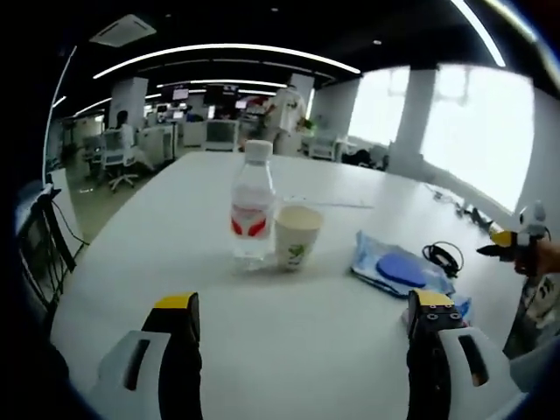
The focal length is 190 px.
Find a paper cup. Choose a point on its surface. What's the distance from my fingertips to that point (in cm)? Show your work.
Where the fingertips would meet: at (294, 286), depth: about 12.4 cm
Paper cup: at (297, 234), depth: about 24.3 cm
Forward = object depth - fingertip depth = 24.3 - 12.4 = 11.9 cm
Right of the fingertips: about 0.2 cm
Down from the fingertips: about -2.5 cm
Total distance = sqrt(forward^2 + right^2 + down^2) = sqrt(11.9^2 + 0.2^2 + (-2.5)^2) = 12.2 cm
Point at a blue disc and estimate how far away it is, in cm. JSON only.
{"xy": [401, 269], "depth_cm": 29.3}
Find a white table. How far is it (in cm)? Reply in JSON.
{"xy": [175, 236], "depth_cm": 28.4}
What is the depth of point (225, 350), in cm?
14.6
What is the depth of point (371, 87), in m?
3.266
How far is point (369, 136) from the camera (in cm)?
355.5
